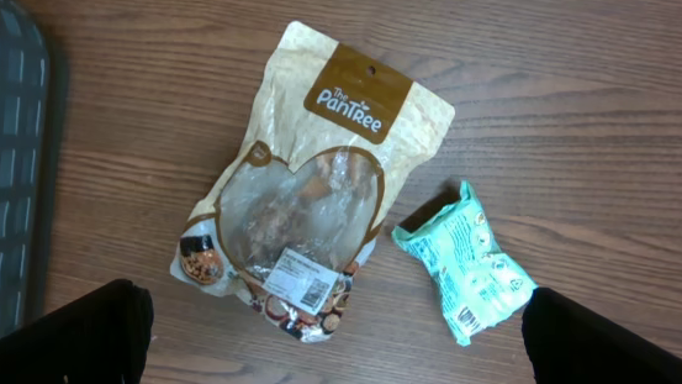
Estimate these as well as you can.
Question: How far in front of the end effector tip, along its axis, is the packet at pixel x=486, y=285? Answer in millimetres. Reply in plain English.
Answer: Looking down the gripper's axis, the fingertips are behind the packet at pixel x=486, y=285 by 168 mm.

Question: How far are the fingers' ends from the snack pouch at pixel x=349, y=124? Answer in millimetres. Reply in plain English.
Answer: The snack pouch at pixel x=349, y=124 sits 221 mm from the gripper's fingertips.

Question: Q: lateral offset of the packet at pixel x=486, y=285 from the end effector's fingertips. Answer in millimetres. Reply in plain English.
Answer: In the left-right direction, the packet at pixel x=486, y=285 is displaced from the claw by 120 mm to the right.

